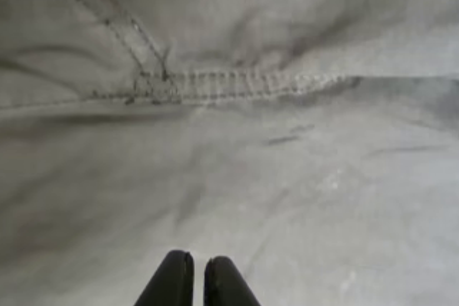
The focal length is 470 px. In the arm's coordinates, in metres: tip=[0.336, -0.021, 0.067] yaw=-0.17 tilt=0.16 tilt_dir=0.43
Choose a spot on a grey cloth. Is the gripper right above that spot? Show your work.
Grey cloth: pixel (106, 59)
Going straight down, the gripper lands at: (171, 131)
Offset right in the picture ≈ -0.021 m
Offset up in the picture ≈ 0.027 m
Picture right, in the arm's axes = (cos(yaw), sin(yaw)) = (cos(-0.17), sin(-0.17)) = (0.986, -0.169)
Picture up, in the arm's axes = (-sin(yaw), cos(yaw)) = (0.169, 0.986)
Move = offset right × picture right + offset up × picture up = -0.021 × (0.986, -0.169) + 0.027 × (0.169, 0.986) = (-0.016, 0.030) m
Target = tip + move = (0.336, -0.021) + (-0.016, 0.030) = (0.320, 0.009) m
Length of the move = √((-0.016)² + 0.030²) = 0.034 m
Lined up (within 0.02 m)? 0.034 ≥ 0.02, so no
